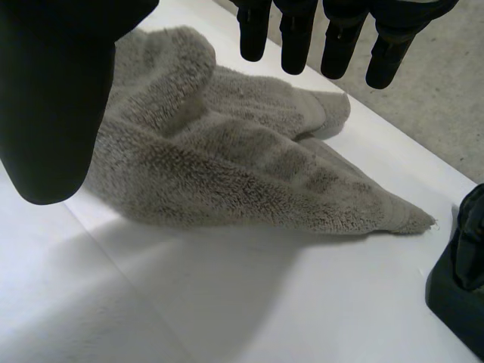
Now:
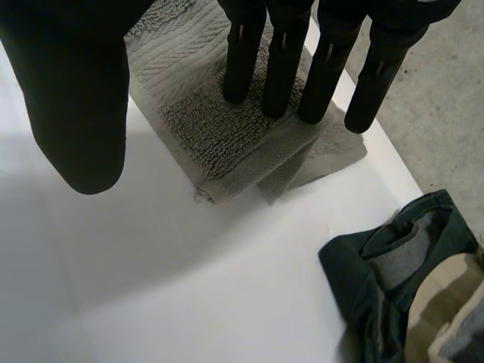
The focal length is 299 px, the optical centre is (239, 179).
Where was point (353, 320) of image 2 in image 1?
out of view
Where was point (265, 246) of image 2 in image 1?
[384, 324]
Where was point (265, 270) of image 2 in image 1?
[397, 350]
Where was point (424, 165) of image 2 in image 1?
[446, 144]
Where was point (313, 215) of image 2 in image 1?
[401, 265]
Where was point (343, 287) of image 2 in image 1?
[468, 331]
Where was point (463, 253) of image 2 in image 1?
out of view
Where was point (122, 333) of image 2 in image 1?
out of view
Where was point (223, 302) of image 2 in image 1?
out of view
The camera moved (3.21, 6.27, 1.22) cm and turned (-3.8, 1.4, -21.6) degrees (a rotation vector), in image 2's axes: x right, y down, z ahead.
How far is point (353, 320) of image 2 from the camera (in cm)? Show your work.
Same point in image 1: out of view, so can't triangulate
Depth by eye ≈ 17.7 cm
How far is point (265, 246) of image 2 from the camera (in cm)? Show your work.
Same point in image 1: (384, 324)
Lens distortion: small
With the camera's turn undone = (384, 324) rotated by (3.8, -1.4, 21.6) degrees = (314, 339)
Parallax in y = 339 - 246 = 93 px
Pixels from centre = 339 - 179 = 160 px
Depth = (focal length × move down - pixels from centre × move ahead) / parallax = (299 × 6.27 - 160 × 1.22) / 93 = (1874.73 - 195.2) / 93 = 1679.53 / 93 = 18.1 cm
